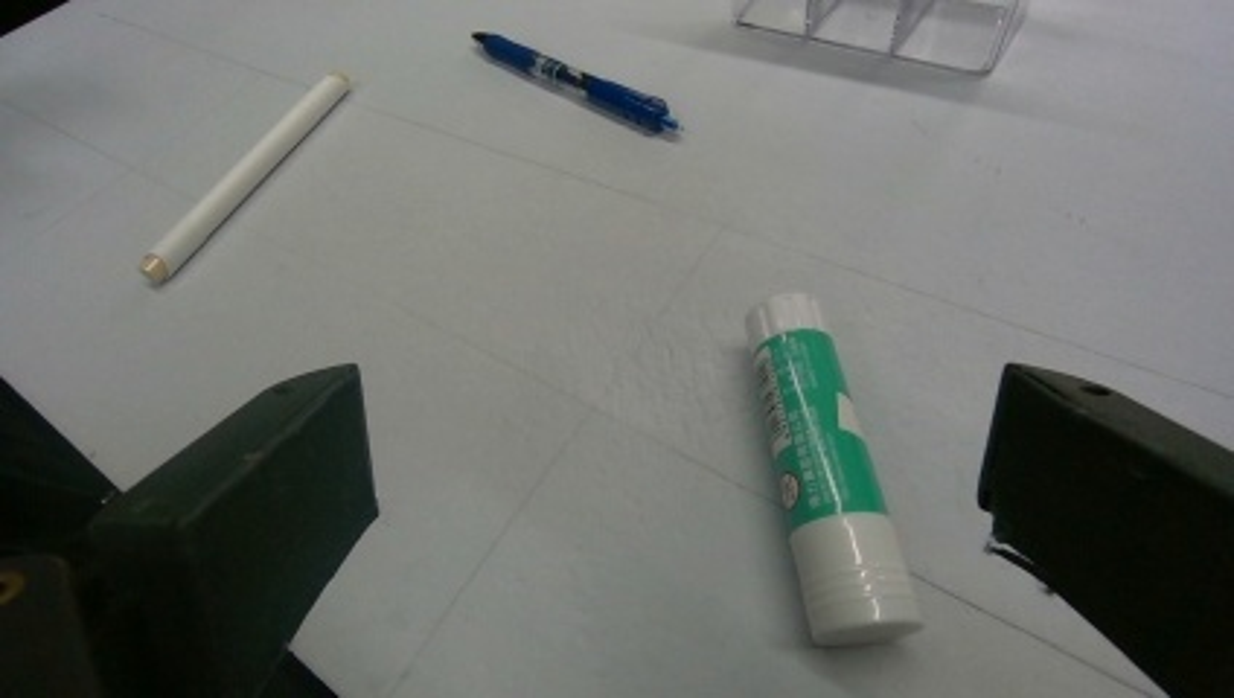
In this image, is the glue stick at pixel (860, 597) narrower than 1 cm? no
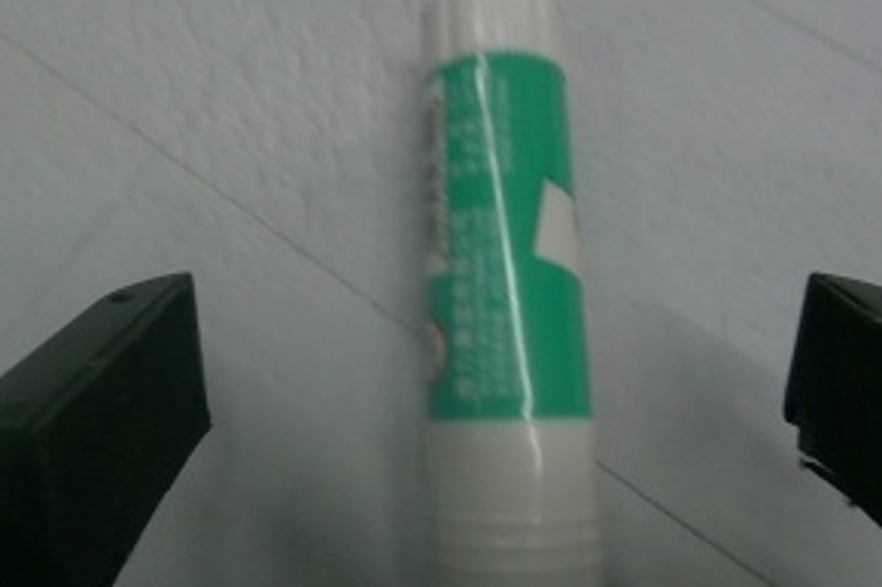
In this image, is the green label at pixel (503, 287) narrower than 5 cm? yes
